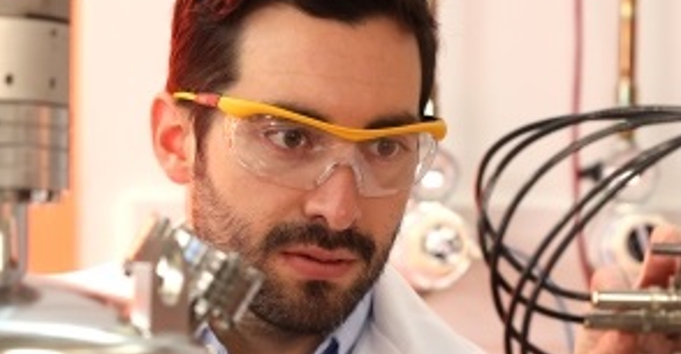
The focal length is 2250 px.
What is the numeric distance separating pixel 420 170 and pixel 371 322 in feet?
0.65

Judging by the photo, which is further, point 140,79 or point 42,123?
point 140,79

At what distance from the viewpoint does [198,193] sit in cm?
203

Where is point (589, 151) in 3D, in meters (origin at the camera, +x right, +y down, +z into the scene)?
(0.32, -0.03, 2.97)

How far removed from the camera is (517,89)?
294 cm

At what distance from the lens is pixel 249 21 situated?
6.52ft

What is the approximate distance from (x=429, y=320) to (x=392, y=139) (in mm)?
285

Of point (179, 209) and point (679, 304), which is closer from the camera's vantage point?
point (679, 304)

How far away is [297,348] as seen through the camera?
2013mm

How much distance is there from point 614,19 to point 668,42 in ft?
0.26

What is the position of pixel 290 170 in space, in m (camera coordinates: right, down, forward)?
(-0.04, -0.01, 1.84)

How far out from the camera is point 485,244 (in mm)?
1217

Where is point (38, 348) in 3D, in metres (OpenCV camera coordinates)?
(-0.10, 0.06, 0.73)

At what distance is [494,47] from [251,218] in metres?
1.08

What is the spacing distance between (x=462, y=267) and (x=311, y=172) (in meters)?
0.98

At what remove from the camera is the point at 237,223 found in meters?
1.94

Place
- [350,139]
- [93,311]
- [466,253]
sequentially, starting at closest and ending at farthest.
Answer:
1. [93,311]
2. [350,139]
3. [466,253]

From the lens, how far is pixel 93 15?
288 centimetres

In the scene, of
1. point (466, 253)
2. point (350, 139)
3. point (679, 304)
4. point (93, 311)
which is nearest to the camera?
point (93, 311)

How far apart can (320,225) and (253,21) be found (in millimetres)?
212

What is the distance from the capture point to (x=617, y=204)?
9.48ft

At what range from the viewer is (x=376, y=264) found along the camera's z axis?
193 cm

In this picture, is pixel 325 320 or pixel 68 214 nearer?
pixel 325 320
